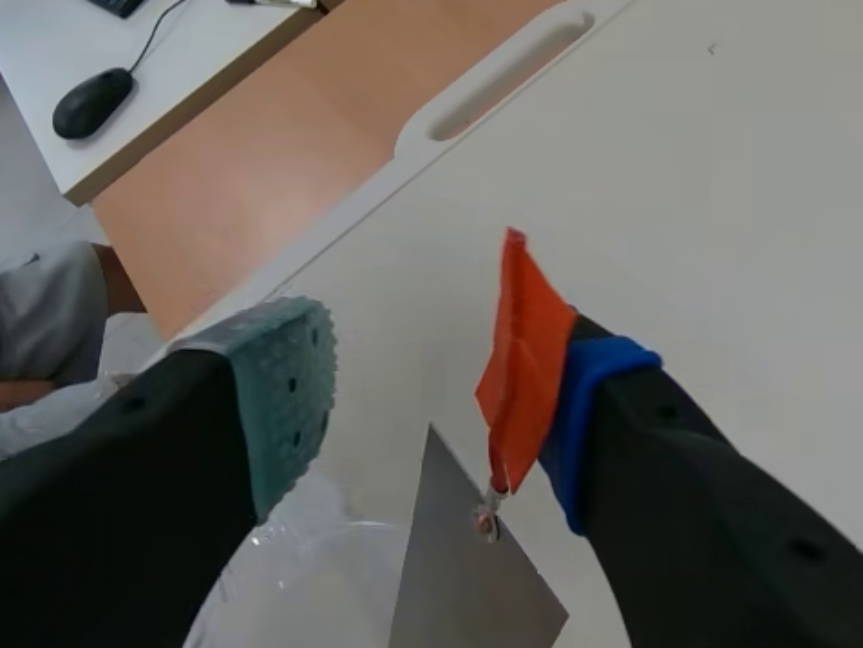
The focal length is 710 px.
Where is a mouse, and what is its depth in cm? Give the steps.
Position in the image: (87, 105)
Endpoints: (59, 135), (124, 70)
Span in pixels = √((124 − 59)² + (135 − 70)²) = 92 px
True span ≈ 10.4 cm
Depth = focal length × true span ÷ span in pixels = 710 × 10.4 ÷ 92 = 80.3 cm
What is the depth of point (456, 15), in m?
0.718
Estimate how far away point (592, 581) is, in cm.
24.0
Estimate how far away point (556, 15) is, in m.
0.369
